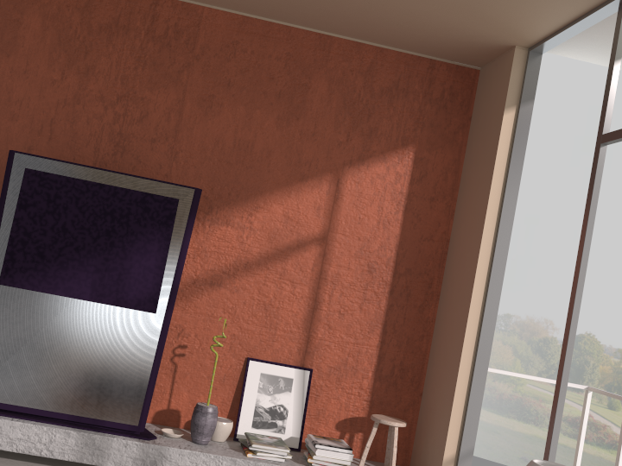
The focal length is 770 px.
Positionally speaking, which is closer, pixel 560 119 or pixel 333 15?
pixel 333 15

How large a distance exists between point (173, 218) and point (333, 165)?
1.25 meters

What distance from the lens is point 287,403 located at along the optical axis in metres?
5.21

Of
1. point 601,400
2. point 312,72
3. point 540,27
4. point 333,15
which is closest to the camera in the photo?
point 540,27

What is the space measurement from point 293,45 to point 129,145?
1342 mm

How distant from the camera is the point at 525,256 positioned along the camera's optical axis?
21731mm

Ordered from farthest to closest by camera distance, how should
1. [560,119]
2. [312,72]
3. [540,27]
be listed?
[560,119]
[312,72]
[540,27]

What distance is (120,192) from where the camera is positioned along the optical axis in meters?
4.73

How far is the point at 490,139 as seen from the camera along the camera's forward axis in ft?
16.9

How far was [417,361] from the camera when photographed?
5.43 meters

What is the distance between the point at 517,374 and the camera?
4.95 m

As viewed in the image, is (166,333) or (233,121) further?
(233,121)

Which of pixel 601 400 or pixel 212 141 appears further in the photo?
pixel 601 400

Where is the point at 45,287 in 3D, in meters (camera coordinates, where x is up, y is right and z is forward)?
(-0.33, -1.62, 4.59)

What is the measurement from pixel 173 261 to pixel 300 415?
140 cm

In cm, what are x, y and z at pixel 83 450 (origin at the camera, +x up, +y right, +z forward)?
(-128, -134, 446)

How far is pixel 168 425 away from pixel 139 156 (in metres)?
1.83

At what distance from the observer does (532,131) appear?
72.8 ft

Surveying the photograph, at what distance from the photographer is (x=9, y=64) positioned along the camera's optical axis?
5027 mm

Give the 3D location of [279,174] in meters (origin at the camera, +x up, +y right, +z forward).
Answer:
(0.41, -0.22, 5.32)

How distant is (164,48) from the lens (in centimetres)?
521

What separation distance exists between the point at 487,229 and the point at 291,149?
143 centimetres

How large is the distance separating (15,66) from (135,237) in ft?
4.87
